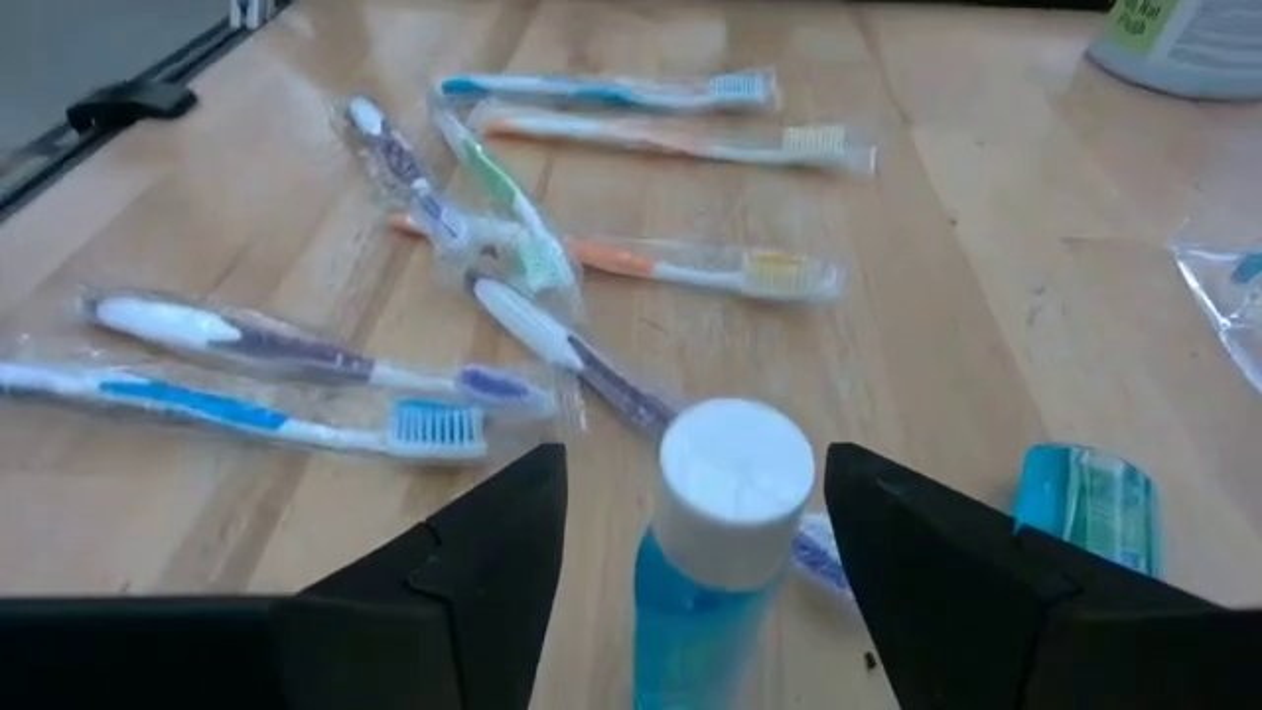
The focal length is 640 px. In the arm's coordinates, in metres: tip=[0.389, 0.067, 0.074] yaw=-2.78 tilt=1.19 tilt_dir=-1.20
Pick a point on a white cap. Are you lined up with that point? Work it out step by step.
White cap: at (730, 517)
Going straight down, the gripper lands at: (694, 465)
Error right in the picture ≈ 0.002 m
Error up in the picture ≈ -0.020 m
Picture right, in the arm's axes = (cos(yaw), sin(yaw)) = (cos(-2.78), sin(-2.78)) = (-0.935, -0.354)
Picture up, in the arm's axes = (-sin(yaw), cos(yaw)) = (0.354, -0.935)
Move = error right × picture right + error up × picture up = 0.002 × (-0.935, -0.354) + (-0.020) × (0.354, -0.935) = (-0.009, 0.018) m
Target = tip + move = (0.389, 0.067) + (-0.009, 0.018) = (0.380, 0.085) m
Distance to move = √((-0.009)² + 0.018²) = 0.02012 m
Lined up (within 0.02 m)? 0.02012 ≥ 0.02, so no
